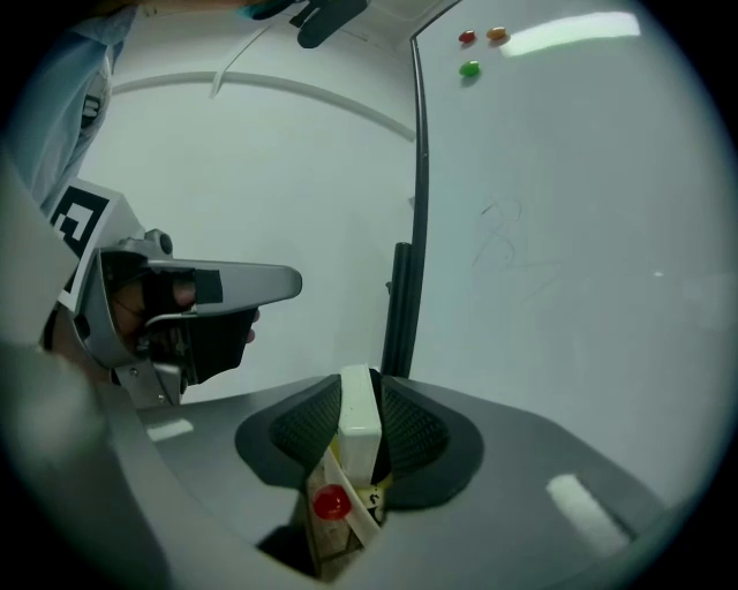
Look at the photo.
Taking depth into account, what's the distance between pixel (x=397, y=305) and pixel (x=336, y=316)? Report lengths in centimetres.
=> About 61.0 cm.
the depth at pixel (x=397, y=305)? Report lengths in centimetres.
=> Pixel (x=397, y=305) sits about 19.3 cm away.
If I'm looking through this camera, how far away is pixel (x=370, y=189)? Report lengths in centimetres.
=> 80.4 cm from the camera.
